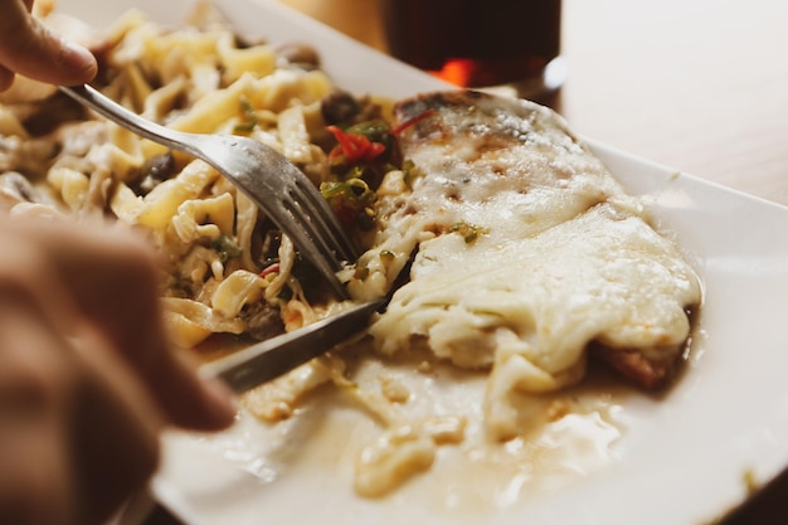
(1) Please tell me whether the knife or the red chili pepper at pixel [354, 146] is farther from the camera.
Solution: The red chili pepper.
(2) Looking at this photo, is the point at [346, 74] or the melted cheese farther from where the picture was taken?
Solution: The point at [346, 74].
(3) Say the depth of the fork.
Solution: Approximately 42.2 cm.
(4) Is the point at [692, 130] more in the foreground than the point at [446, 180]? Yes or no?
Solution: No.
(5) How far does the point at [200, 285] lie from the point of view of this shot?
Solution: Approximately 43.9 cm.
